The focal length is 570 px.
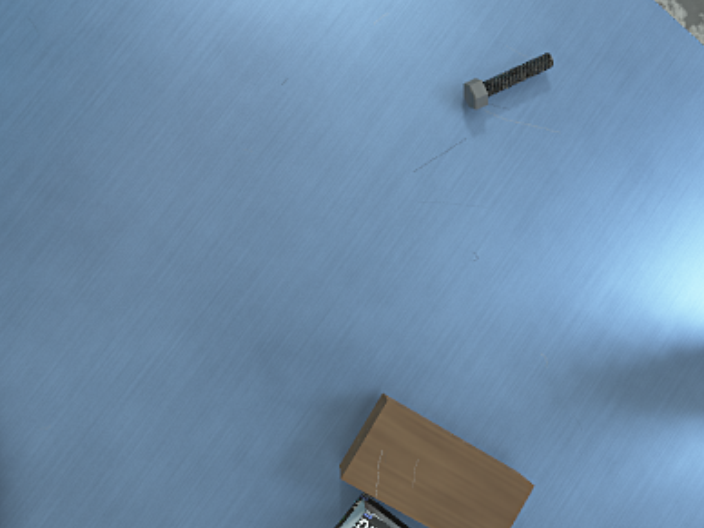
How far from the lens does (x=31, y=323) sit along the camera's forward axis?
211 mm

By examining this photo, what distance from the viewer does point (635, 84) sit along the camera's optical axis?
228mm

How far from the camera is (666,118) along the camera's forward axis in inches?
8.97

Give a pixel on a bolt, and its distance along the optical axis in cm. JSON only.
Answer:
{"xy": [505, 80], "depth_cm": 21.9}

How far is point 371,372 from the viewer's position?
0.703 ft

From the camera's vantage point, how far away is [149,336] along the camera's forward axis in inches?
8.37

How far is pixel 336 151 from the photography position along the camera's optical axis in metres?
0.221

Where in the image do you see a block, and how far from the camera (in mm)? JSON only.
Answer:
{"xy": [434, 478], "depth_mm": 193}

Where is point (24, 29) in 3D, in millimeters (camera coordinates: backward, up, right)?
(-220, 77, -108)

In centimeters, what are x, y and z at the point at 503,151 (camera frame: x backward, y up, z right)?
(-22.4, 4.3, 6.0)

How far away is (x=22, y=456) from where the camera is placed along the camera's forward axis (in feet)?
0.680

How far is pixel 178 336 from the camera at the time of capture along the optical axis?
0.698 ft
